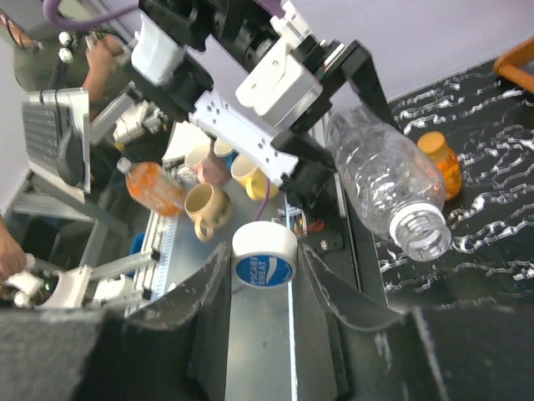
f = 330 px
Operator: If you use the blue label as a reference, is the cap located at (432, 144) on the left or the right in the photo?
Robot: right
Operator: Starting at the cap located at (432, 144) in the picture, would you move down or up to reach the blue label?
Robot: down
Operator: left or right: which way does the blue label go to reach the bottle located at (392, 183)?
Robot: right
Operator: So the gripper opens to 0.1 m. Is the bottle too wide for it? Write 1 for yes and 0 for no.
Robot: 0
Operator: Looking at the bottle, would the cap located at (432, 144) have to come closer to the camera or go farther from it to end up there?
Robot: closer
